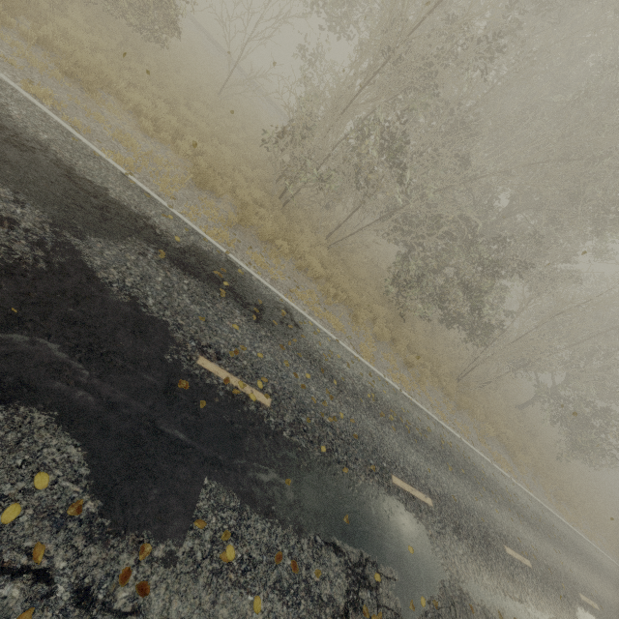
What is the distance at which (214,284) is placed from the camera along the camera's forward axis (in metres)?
6.57

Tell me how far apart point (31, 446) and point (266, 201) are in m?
10.8

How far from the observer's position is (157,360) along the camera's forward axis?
177 inches

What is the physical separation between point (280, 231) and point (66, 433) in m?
8.40

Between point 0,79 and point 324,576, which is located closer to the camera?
point 324,576

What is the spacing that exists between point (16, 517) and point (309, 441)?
157 inches

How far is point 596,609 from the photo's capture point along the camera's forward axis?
10625mm

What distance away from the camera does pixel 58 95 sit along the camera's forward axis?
6.76 meters

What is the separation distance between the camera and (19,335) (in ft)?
11.4

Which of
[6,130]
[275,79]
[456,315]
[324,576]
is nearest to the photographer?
[324,576]

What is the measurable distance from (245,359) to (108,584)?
135 inches

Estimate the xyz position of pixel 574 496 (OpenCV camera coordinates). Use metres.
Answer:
(15.48, 10.95, 18.11)

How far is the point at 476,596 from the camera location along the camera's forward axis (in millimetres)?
6457

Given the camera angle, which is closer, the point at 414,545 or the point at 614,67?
the point at 414,545

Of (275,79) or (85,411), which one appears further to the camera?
(275,79)

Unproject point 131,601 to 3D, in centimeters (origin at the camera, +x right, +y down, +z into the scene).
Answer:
(-166, 271, 288)

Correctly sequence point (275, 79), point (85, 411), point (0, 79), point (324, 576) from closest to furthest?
1. point (85, 411)
2. point (324, 576)
3. point (0, 79)
4. point (275, 79)

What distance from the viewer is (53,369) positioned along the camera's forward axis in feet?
11.5

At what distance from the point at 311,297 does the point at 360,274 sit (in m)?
5.51

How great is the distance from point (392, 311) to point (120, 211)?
13.1 metres

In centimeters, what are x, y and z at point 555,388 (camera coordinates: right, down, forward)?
(1796, 575, 2258)

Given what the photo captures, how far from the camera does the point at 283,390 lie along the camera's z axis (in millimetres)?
6051

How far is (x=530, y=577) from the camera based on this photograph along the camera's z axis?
28.3 feet
